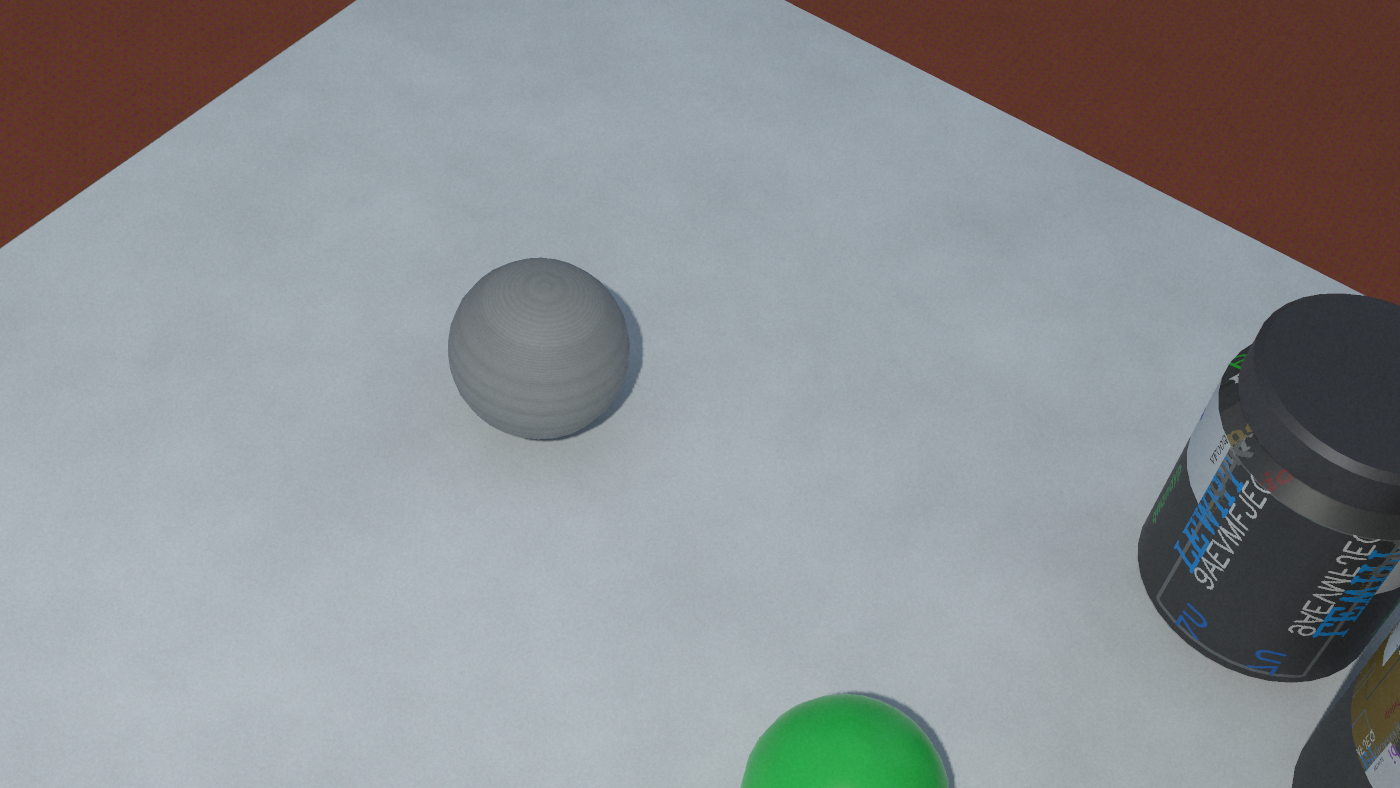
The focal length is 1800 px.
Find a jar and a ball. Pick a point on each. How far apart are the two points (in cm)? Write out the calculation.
Jar: pixel (1288, 497), depth ≈ 45.2 cm
Ball: pixel (538, 348), depth ≈ 49.1 cm
Gap in the image plane ≈ 19.6 cm
Depth gap = 49.1 − 45.2 = 3.9 cm
Distance = √(gap in the image plane² + depth gap²) = √(19.6² + 3.9²) = 20.0 cm
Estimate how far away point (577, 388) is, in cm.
49.8
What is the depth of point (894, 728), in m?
0.425
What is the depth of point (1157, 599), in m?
0.509
